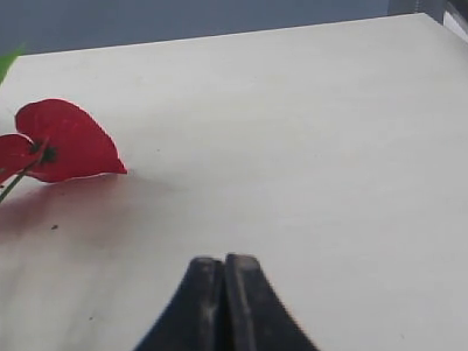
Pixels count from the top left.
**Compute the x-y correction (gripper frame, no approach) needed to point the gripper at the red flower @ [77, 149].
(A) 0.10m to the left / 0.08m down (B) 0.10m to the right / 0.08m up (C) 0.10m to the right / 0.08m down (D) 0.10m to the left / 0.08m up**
A

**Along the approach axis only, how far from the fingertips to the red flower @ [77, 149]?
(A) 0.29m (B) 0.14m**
A

